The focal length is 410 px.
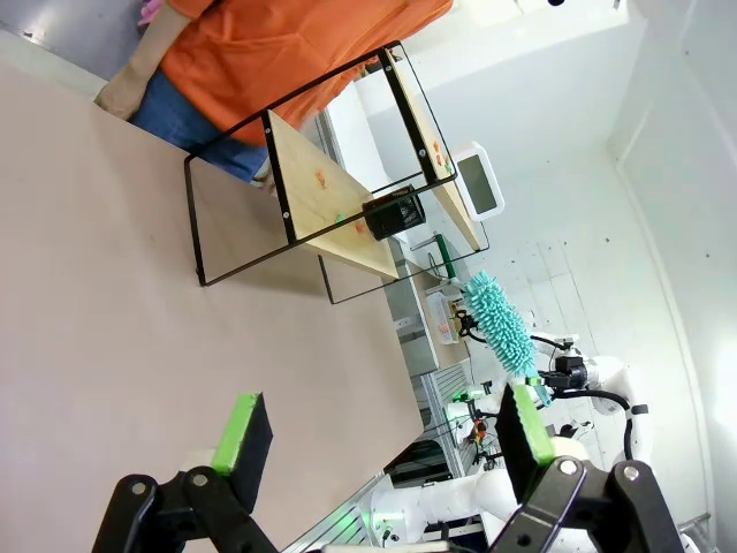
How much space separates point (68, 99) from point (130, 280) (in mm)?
251

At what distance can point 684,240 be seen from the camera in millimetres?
2749

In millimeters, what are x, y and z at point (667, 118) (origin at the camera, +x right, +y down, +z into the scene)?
(2081, -1284, 2269)

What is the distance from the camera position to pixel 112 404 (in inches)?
13.29

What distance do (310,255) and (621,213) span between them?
3.904 meters

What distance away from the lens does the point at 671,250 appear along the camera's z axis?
308.5cm

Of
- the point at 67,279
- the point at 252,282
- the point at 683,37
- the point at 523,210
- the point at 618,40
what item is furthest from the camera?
the point at 523,210

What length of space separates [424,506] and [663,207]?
3.361 m

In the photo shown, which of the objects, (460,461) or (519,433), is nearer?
(519,433)

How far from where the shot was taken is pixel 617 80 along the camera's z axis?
2.547m

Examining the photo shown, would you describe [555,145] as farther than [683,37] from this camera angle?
Yes

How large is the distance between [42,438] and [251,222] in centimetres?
52.1

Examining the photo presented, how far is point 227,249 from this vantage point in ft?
2.013

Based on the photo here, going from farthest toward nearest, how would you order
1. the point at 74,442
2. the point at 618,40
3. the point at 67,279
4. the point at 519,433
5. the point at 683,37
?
the point at 618,40 > the point at 683,37 > the point at 67,279 > the point at 74,442 > the point at 519,433

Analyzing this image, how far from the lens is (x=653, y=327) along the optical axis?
11.427 feet

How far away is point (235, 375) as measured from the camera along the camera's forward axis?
0.531m

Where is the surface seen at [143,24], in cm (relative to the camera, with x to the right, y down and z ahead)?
(-136.2, -158.9, 177.9)

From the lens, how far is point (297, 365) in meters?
0.689

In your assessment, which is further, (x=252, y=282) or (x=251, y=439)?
(x=252, y=282)

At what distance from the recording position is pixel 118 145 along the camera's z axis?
17.46 inches

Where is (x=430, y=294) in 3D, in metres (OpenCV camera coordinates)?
(0.324, -0.018, 2.513)

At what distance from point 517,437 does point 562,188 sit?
14.547 feet

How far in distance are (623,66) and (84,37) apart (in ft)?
11.194
